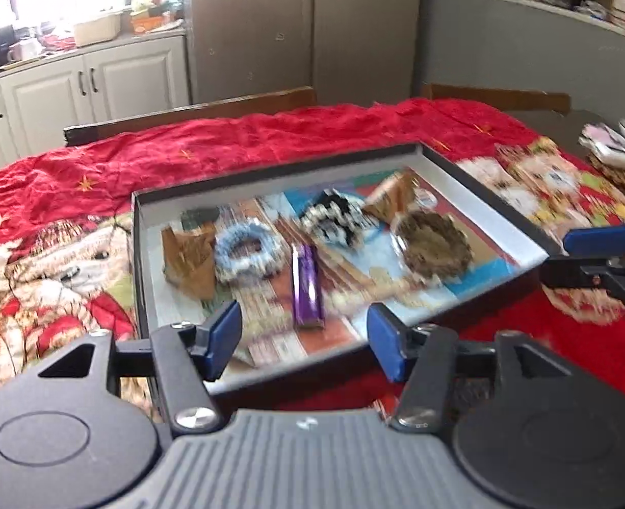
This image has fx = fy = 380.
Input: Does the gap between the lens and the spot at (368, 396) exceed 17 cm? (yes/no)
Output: Yes
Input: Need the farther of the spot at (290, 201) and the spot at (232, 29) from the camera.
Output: spot at (232, 29)
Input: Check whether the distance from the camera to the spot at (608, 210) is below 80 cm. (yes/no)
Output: Yes
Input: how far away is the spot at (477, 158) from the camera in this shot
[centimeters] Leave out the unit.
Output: 47.2
